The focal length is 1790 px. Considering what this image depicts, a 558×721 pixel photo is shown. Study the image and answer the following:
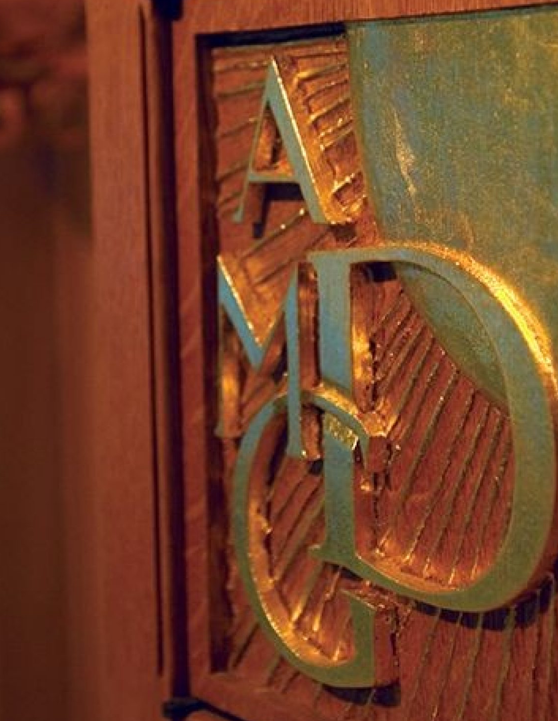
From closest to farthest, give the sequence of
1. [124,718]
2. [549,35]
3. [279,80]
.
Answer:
[549,35]
[279,80]
[124,718]

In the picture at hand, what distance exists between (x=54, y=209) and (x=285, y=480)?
96cm

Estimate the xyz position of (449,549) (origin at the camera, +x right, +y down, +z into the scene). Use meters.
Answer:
(0.06, 0.06, 0.61)

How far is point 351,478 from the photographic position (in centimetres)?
64

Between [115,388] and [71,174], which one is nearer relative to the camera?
[115,388]

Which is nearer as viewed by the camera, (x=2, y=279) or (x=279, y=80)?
(x=279, y=80)

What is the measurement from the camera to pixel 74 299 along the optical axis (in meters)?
1.59

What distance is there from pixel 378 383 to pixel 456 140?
0.31 feet

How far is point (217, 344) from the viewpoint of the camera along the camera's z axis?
719mm

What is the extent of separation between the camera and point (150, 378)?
0.74m

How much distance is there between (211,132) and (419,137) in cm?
13

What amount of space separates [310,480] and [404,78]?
0.16 m

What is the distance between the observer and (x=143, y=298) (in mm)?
736

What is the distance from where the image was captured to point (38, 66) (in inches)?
54.1

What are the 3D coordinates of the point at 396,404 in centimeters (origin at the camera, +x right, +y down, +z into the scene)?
(4, 2, 63)

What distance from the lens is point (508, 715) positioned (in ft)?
1.96

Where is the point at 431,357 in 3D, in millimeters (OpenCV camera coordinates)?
(52, -1, 613)

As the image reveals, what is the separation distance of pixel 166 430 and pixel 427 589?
0.16m

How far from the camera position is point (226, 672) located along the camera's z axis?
0.73m

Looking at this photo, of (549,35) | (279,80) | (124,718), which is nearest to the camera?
(549,35)

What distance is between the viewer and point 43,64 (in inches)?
54.3

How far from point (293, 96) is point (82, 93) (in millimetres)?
854
